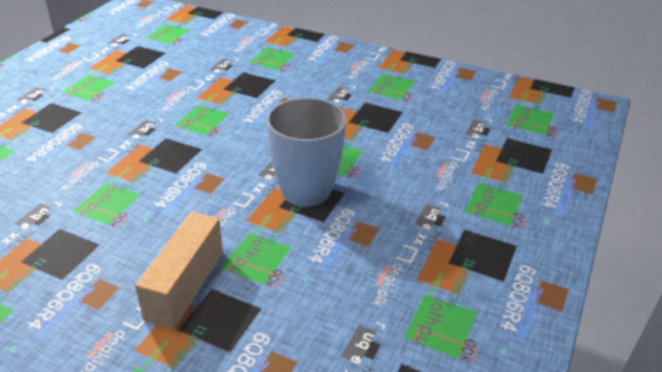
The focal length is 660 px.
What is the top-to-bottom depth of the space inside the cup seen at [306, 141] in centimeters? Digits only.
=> 10.8
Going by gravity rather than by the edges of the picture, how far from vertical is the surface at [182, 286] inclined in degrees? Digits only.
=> 1
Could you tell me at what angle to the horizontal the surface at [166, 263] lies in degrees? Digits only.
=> 0
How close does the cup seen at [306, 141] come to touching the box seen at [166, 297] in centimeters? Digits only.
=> 10.6
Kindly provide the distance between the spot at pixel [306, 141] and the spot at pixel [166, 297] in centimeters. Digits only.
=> 23.5
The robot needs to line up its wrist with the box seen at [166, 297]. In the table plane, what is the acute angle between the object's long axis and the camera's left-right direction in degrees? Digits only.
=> 72
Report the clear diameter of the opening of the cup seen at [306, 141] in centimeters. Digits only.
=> 8.9
